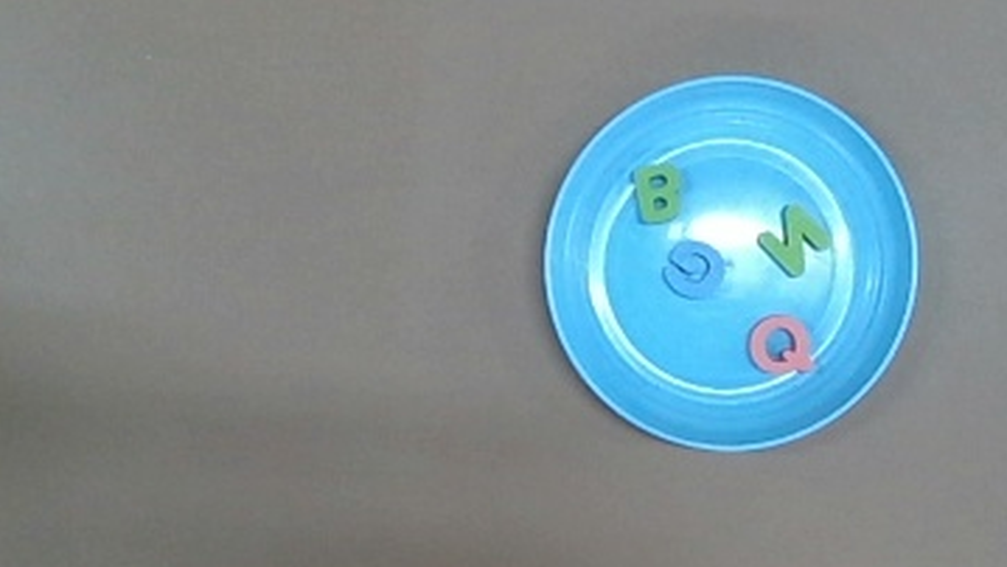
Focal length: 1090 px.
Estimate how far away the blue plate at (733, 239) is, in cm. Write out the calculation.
Actual size ≈ 19.8 cm
Opposite edges: (599, 395), (863, 131)
Apparent size = √((863 - 599)² + (395 - 131)²) = 373 px
Distance = focal length · actual size / apparent size = 1090 · 19.8 / 373 = 57.9 cm
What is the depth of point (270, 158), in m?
0.595
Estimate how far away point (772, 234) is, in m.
0.588
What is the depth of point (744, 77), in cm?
58.3
